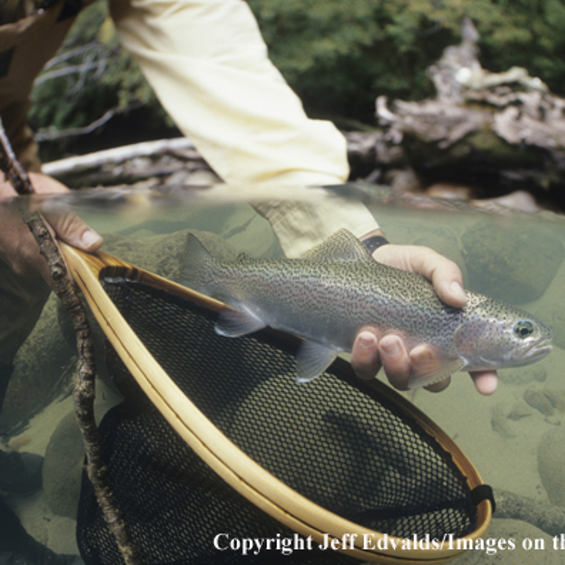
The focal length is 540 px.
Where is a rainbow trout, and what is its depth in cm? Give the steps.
Pixel: (361, 304)
Edges: (181, 273), (550, 347)
Span in the image = √((550 - 181)² + (347 - 273)²) = 376 px
Actual span ≈ 33.7 cm
Depth = focal length · actual span / span in the image = 540 · 33.7 / 376 = 48.4 cm
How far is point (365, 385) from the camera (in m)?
0.548
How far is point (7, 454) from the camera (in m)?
0.640
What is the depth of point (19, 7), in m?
0.762
